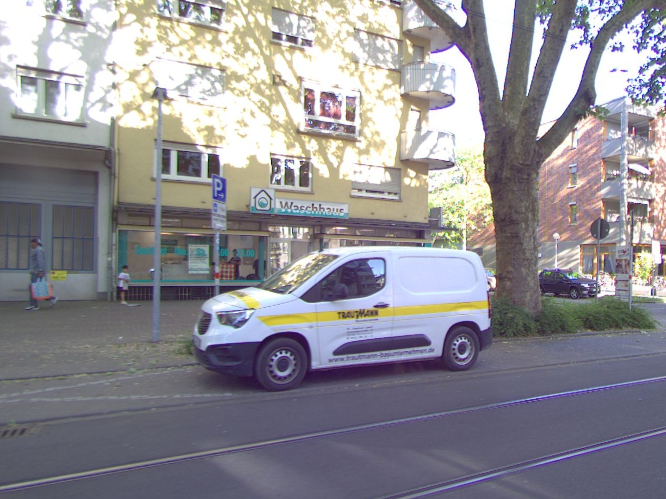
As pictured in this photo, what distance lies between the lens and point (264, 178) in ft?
65.9

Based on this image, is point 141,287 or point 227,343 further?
point 141,287

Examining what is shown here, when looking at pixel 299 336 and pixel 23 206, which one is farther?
pixel 23 206

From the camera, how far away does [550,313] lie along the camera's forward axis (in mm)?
11103

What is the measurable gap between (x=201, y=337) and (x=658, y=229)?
4151 cm

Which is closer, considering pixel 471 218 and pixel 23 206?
pixel 23 206

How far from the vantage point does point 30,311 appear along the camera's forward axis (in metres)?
14.3

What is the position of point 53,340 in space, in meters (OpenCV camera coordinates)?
(-5.12, 1.63, 10.07)

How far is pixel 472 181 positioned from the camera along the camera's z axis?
147ft

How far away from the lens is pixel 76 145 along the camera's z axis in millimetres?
16114

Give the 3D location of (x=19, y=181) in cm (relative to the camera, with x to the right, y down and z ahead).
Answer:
(-968, -202, 1719)

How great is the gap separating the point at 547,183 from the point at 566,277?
16.7 metres

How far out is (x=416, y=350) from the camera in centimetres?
724

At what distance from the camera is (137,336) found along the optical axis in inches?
410

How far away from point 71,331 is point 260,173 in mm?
10202

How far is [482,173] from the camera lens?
11.3 metres

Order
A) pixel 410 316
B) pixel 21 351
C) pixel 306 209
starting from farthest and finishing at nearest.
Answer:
pixel 306 209, pixel 21 351, pixel 410 316

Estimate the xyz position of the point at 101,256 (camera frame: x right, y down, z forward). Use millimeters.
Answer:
(-7493, 237, 17753)

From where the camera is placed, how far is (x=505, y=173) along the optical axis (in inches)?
425

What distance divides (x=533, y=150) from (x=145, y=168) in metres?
13.2

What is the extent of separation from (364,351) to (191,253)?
43.5 ft

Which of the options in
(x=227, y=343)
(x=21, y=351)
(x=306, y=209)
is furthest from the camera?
(x=306, y=209)

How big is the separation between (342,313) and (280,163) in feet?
47.9
